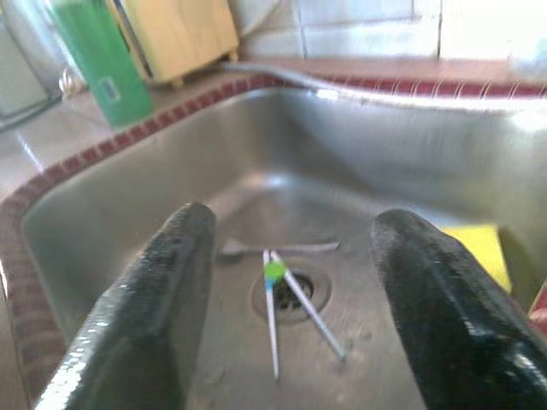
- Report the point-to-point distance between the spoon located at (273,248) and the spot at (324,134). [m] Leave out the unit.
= 0.149
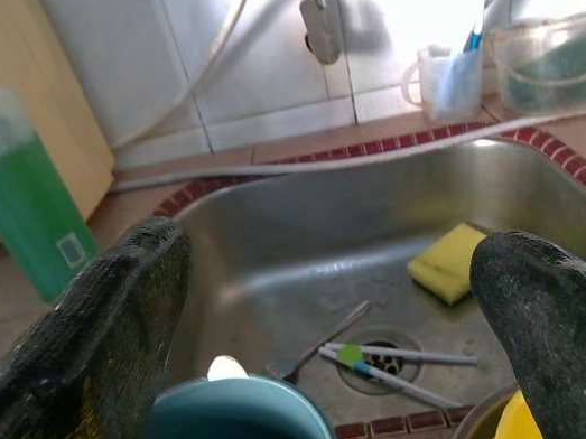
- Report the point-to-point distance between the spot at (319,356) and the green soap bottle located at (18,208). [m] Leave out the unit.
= 0.315
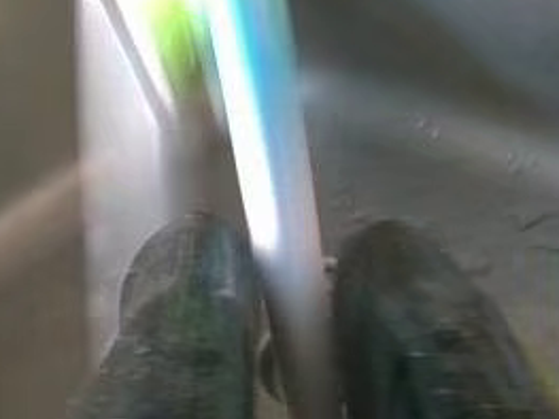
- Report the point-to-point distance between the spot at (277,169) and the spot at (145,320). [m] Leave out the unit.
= 0.025
